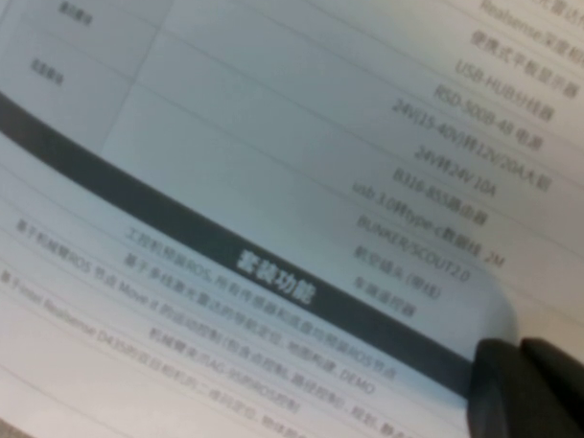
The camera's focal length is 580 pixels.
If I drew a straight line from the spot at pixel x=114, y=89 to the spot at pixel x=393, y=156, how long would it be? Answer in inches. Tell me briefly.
2.4 in
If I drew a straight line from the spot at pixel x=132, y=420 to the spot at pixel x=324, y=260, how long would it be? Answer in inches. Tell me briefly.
2.2 in
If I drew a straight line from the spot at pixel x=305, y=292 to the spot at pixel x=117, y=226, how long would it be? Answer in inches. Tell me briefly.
1.7 in
